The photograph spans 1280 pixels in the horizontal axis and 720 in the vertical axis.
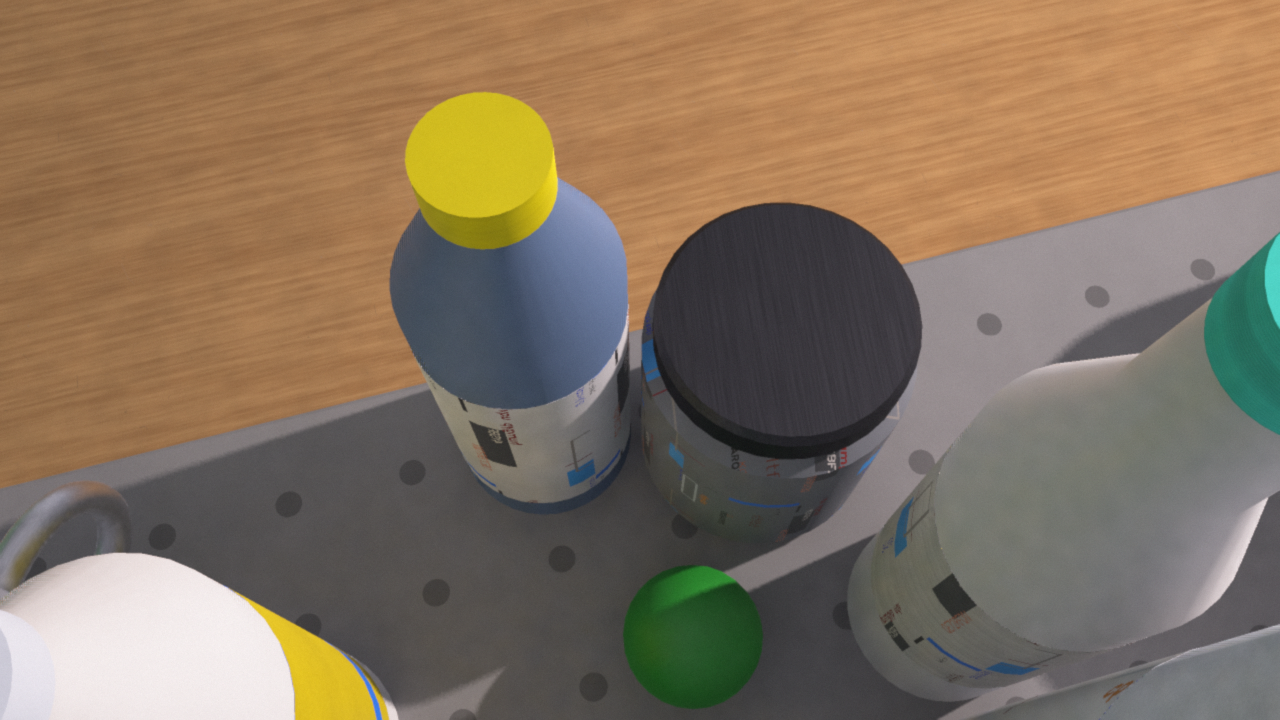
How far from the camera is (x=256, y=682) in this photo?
0.217 metres

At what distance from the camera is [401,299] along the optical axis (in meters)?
0.259

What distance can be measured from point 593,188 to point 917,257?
0.398 metres

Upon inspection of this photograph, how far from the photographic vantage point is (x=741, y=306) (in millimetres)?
287

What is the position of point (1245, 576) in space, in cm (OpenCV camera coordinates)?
(20.2, 7.2, 36.1)

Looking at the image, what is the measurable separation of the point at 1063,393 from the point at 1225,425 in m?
0.048

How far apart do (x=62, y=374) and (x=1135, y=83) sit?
1.348 meters

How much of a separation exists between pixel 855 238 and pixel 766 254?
0.025 metres

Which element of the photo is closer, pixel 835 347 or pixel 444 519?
pixel 835 347

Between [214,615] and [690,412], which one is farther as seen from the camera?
[690,412]

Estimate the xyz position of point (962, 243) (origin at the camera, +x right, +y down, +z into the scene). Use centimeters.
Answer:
(38.5, -13.9, 129.2)

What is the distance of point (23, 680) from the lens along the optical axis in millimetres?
166

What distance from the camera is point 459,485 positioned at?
373 mm

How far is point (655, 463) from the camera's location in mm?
346

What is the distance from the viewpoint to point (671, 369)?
0.281 meters

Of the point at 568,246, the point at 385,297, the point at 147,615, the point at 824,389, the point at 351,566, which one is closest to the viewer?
the point at 147,615

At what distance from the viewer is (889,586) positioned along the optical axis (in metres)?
0.298
